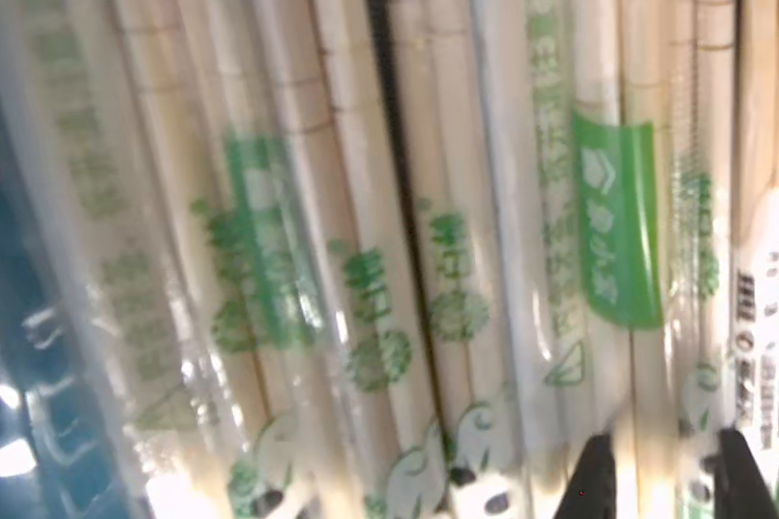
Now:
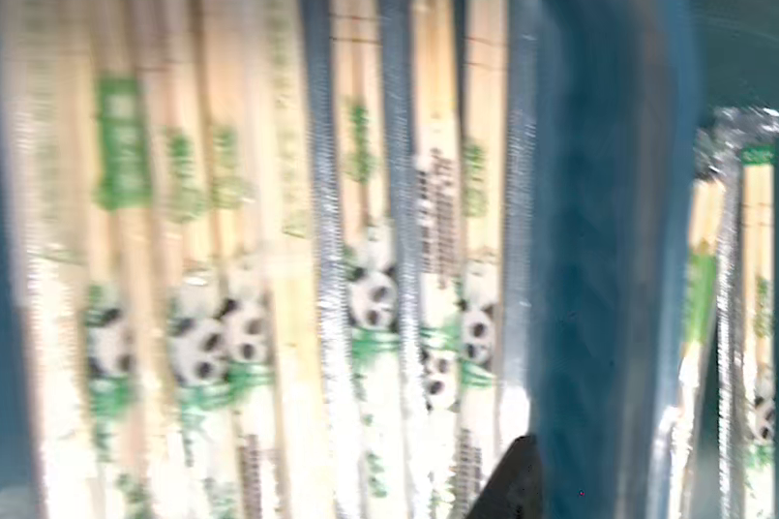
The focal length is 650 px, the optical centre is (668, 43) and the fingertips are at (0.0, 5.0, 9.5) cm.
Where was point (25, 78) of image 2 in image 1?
[56, 143]
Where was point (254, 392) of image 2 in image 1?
out of view
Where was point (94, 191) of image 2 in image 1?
[215, 325]
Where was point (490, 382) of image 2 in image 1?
out of view
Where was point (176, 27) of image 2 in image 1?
[342, 41]
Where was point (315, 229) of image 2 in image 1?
[603, 369]
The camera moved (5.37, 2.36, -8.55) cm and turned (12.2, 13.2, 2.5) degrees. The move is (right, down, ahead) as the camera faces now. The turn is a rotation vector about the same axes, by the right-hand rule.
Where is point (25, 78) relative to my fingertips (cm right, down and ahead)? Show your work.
Match in image 1: (56, 143)
Lens distortion: small
With the camera's turn undone = (56, 143) rotated by (-12.2, -13.2, -2.5) degrees = (-376, 397)
Disparity in x = -376 − 25 = -401 px
Pixels from centre = -376 − 668 = -1044 px
Depth = (focal length × move right − pixels from centre × move ahead) / disparity = (650 × 5.37 − (-1044) × (-8.55)) / (-401) = (3490.5 − 8926.2) / (-401) = -5435.7 / (-401) = 13.6 cm
Right of the camera = (x − centre x) × depth / focal length = (25 − 668) × 13.6 / 650 = -13.5 cm
Down from the camera = (y − centre y) × depth / focal length = (78 − 43) × 13.6 / 650 = 0.7 cm
From the fingertips = (right, down, depth) − fingertips = (-13.5, 0.7, 13.6) − (0.0, 5.0, 9.5) = (-13.5, -4.3, 4.1) cm
Would the fingertips close on that exact spot? no
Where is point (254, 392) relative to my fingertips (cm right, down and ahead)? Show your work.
Match in image 1: out of view, so can't triangulate
Depth by eye ≈ 16.8 cm
Right of the camera ≈ -10.7 cm
Down from the camera ≈ 8.4 cm
From the fingertips = (right, down, depth) − fingertips = (-10.7, 8.4, 16.8) − (0.0, 5.0, 9.5) = (-10.7, 3.4, 7.3) cm
Would the fingertips close on that exact spot? no
